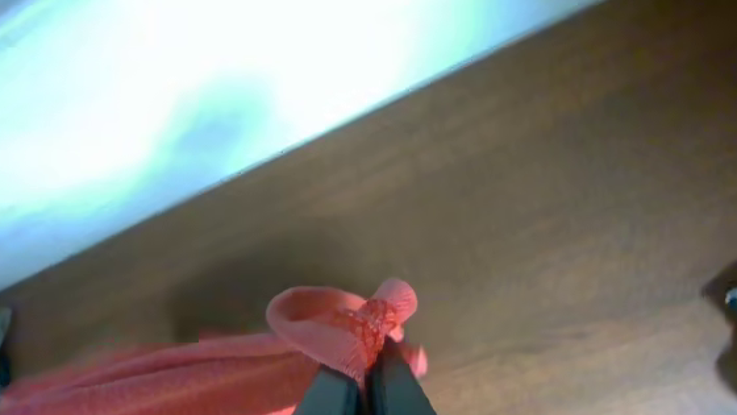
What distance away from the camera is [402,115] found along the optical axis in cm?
67.4

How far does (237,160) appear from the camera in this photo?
0.717 meters

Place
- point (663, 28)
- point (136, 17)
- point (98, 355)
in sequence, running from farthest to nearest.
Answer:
point (98, 355), point (663, 28), point (136, 17)

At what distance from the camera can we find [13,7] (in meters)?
0.419

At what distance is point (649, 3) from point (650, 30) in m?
0.049

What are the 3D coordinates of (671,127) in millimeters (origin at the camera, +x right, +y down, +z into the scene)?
(377, -100, 528)

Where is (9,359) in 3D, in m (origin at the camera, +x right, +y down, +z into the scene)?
(-0.678, 0.286, 0.796)

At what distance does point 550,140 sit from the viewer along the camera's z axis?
57.6cm

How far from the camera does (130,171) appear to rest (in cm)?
66.9

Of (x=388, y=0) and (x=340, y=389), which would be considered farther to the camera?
(x=388, y=0)

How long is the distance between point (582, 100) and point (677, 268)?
0.242 m

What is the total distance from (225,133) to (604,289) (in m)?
0.557

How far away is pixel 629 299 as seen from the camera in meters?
0.481

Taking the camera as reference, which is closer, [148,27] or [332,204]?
[148,27]

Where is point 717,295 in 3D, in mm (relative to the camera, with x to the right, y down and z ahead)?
(369, 93, 453)

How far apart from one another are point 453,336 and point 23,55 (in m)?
0.587

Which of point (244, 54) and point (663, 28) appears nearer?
point (244, 54)

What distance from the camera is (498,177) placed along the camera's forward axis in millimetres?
584

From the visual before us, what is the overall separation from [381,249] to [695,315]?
0.367 metres

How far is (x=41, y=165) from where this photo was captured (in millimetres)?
601

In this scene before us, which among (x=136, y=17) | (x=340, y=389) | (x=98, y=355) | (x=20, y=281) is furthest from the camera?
(x=20, y=281)

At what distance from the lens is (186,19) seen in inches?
18.55

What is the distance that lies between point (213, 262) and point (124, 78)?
317mm
